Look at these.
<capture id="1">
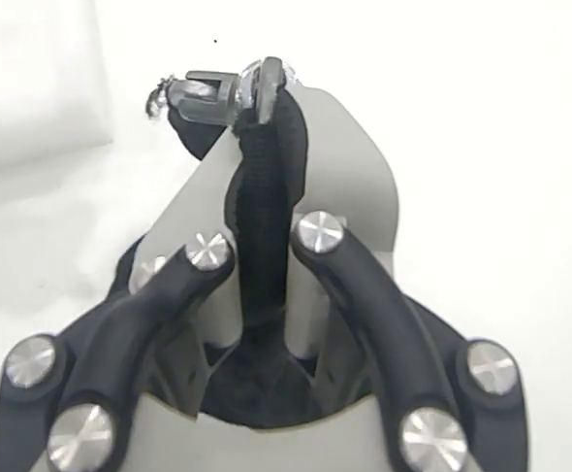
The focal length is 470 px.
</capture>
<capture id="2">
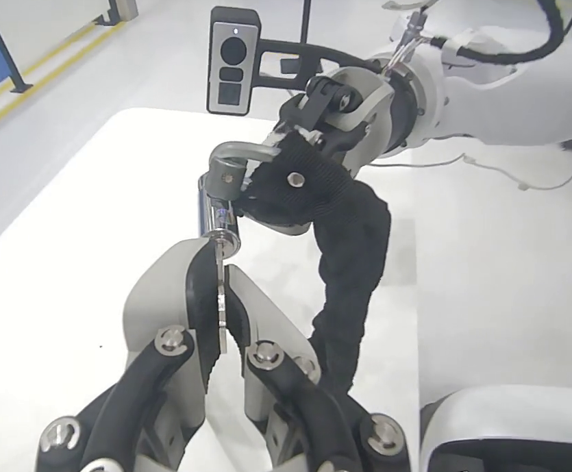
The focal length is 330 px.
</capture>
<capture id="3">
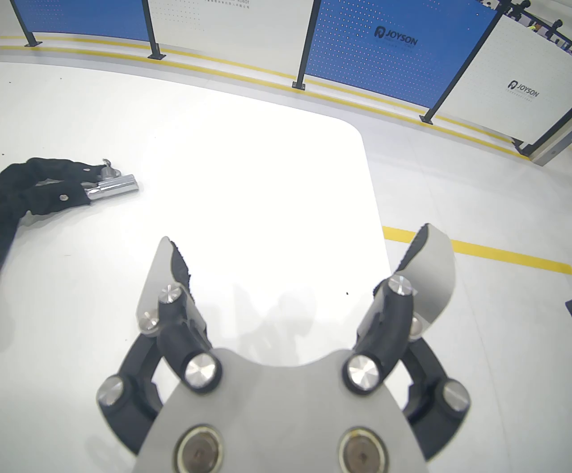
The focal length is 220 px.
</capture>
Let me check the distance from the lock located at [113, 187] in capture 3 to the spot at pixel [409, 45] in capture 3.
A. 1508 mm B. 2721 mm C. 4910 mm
B
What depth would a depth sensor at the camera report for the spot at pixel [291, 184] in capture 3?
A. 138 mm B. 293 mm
B
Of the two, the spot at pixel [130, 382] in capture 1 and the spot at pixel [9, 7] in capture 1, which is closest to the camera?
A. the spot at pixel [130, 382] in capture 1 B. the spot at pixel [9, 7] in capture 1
A
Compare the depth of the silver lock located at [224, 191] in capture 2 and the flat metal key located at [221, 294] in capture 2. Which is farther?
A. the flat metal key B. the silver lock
B
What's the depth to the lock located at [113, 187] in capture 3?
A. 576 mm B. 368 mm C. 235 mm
C
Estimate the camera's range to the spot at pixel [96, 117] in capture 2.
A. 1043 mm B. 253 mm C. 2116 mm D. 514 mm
C
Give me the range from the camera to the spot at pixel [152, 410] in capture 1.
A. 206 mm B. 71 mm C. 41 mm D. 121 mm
B
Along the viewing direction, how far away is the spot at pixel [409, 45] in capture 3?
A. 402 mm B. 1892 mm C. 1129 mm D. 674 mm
B
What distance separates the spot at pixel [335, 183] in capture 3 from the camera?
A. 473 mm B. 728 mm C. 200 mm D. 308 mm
D
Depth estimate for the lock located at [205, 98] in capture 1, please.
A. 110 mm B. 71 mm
A
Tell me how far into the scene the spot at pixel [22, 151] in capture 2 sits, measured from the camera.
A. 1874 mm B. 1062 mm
A
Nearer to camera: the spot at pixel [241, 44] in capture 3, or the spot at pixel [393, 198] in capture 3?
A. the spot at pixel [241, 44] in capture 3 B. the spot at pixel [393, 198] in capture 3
B
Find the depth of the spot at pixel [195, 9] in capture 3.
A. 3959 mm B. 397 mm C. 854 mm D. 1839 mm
D
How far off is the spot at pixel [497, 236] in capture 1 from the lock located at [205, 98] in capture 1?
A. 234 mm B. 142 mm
A
